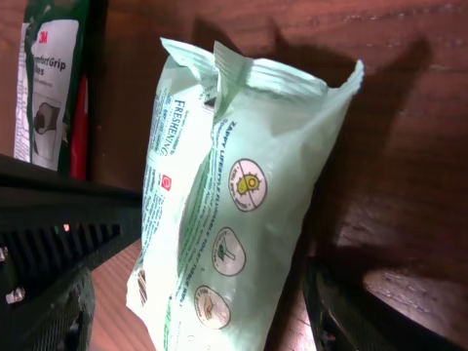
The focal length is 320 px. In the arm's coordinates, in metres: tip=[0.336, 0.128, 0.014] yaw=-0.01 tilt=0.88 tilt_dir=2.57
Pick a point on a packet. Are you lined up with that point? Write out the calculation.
Packet: at (239, 152)
Going straight down, the gripper lands at: (191, 290)
Offset right in the picture: about 0.018 m
Offset up in the picture: about 0.041 m
Picture right, in the arm's axes = (cos(yaw), sin(yaw)) = (cos(-0.01), sin(-0.01)) = (1.000, -0.010)
Picture up, in the arm's axes = (-sin(yaw), cos(yaw)) = (0.010, 1.000)
Move = offset right * picture right + offset up * picture up = 0.018 * (1.000, -0.010) + 0.041 * (0.010, 1.000) = (0.018, 0.041) m
Goal = tip + move = (0.336, 0.128) + (0.018, 0.041) = (0.354, 0.169) m
Distance to move = sqrt(0.018^2 + 0.041^2) = 0.045 m
Lined up (within 0.02 m)? 0.045 >= 0.02, so no
